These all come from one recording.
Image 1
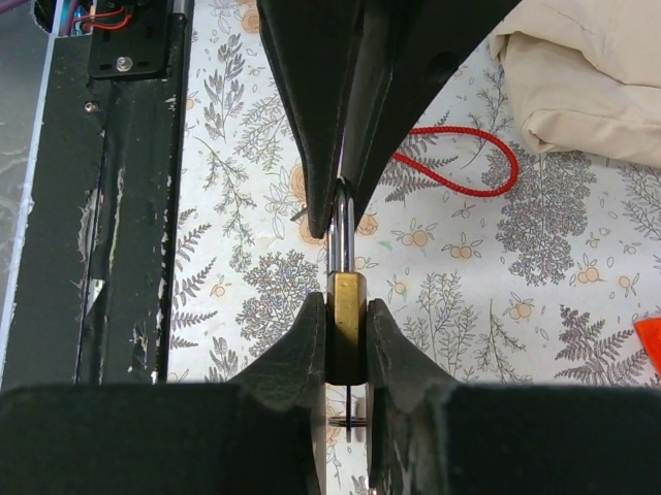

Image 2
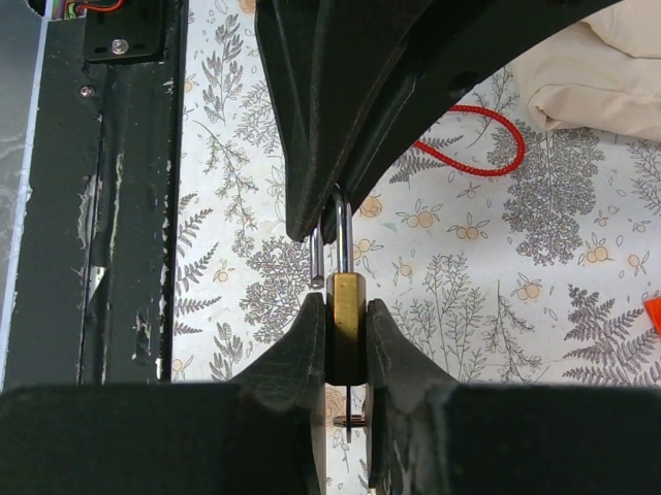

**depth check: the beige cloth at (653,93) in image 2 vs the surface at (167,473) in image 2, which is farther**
beige cloth at (653,93) in image 2

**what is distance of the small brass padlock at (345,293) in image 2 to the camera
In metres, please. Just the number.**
0.123

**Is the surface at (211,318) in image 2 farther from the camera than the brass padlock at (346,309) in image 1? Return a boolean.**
true

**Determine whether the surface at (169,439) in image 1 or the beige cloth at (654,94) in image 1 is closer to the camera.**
surface at (169,439) in image 1

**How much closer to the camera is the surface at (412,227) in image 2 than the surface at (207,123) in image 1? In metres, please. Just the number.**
0.054

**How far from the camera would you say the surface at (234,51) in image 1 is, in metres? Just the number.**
0.414

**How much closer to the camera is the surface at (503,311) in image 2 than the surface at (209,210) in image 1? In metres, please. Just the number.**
0.054

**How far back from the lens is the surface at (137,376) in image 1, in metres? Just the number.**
0.339

